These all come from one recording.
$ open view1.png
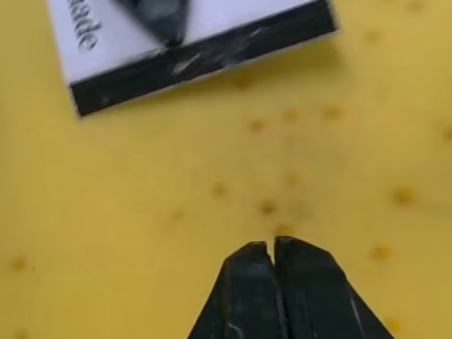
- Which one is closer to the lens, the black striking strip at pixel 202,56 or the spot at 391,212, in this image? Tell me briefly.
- Should be the spot at 391,212.
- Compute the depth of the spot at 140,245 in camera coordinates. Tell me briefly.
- About 13.3 cm.
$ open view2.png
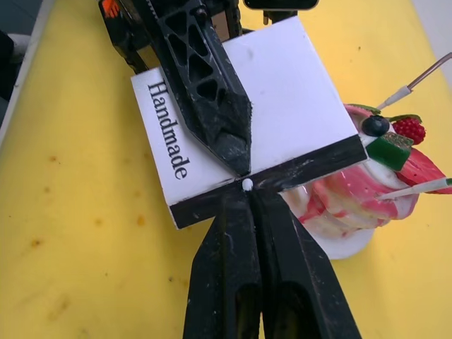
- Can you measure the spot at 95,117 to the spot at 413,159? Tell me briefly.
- I get 20.2 cm.
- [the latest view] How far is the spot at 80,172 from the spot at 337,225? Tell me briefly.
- roughly 16.6 cm
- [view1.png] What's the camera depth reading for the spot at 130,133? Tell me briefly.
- Roughly 15.3 cm from the viewpoint.
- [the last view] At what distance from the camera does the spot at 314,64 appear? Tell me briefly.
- Close to 12.0 cm.
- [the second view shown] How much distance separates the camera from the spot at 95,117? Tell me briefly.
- Approximately 17.9 cm.
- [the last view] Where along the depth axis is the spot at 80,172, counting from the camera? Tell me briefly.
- Approximately 16.4 cm.
